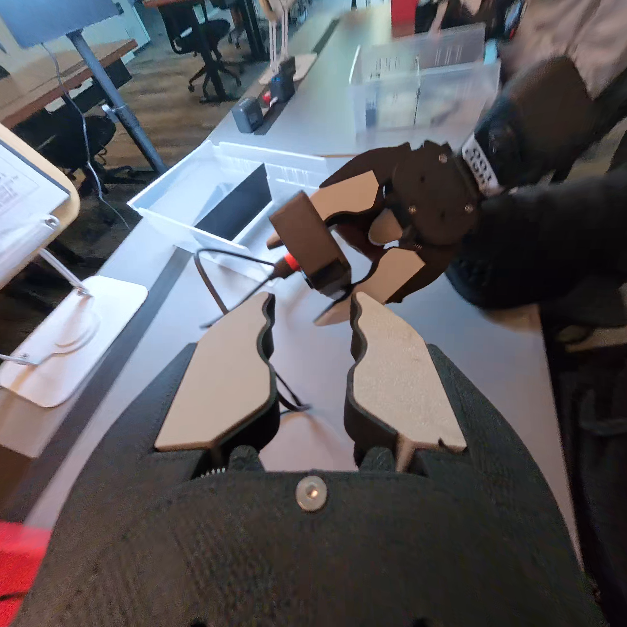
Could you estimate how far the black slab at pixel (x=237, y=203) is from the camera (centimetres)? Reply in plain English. It's 47.7 centimeters away.
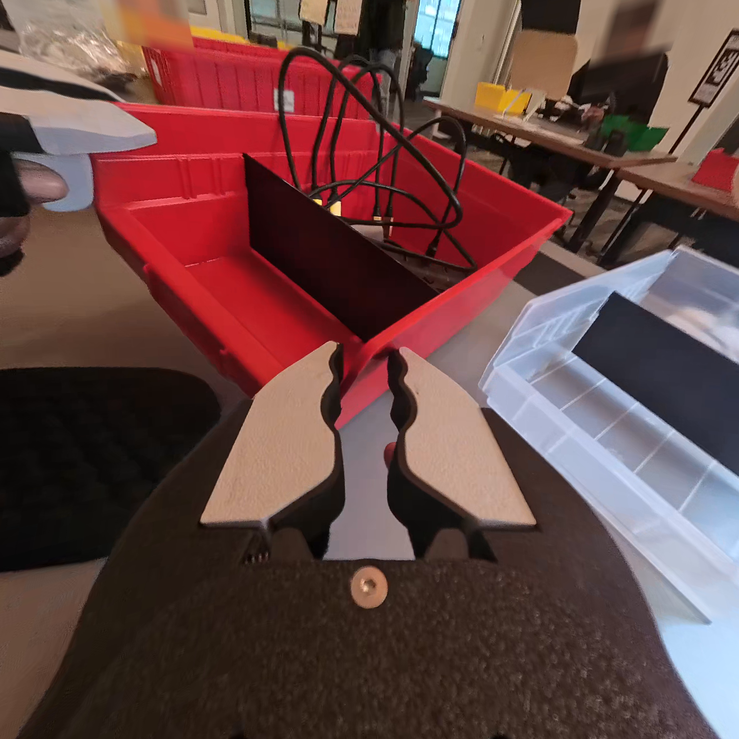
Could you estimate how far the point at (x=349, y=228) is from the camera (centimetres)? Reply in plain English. It's 19.9 centimeters away.
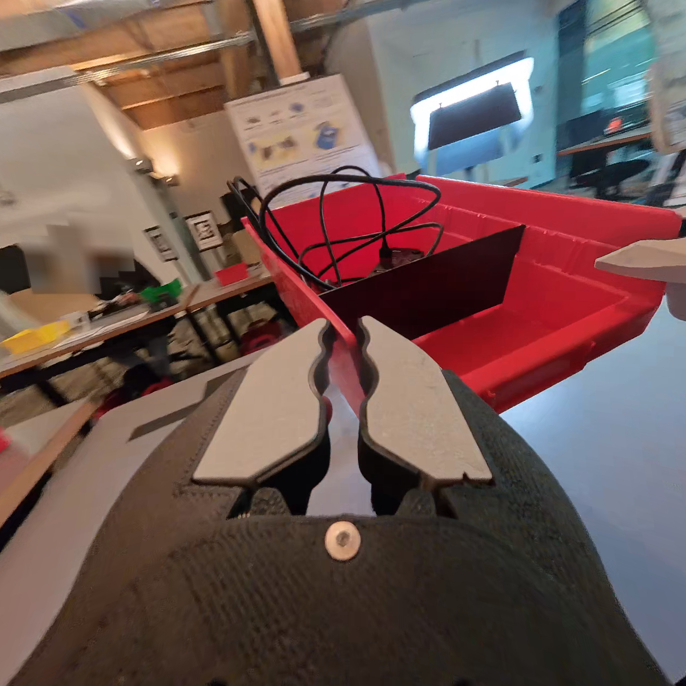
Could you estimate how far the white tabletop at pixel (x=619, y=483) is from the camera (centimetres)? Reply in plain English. It's 27.9 centimeters away.
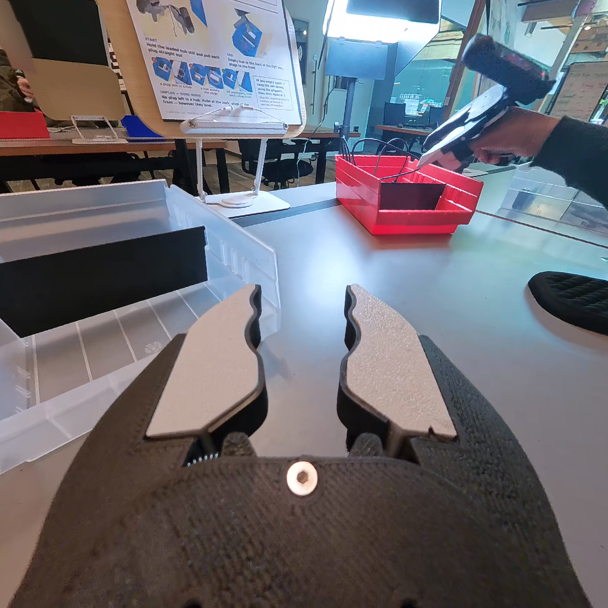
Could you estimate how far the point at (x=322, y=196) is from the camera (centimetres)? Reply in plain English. It's 71.8 centimeters away.
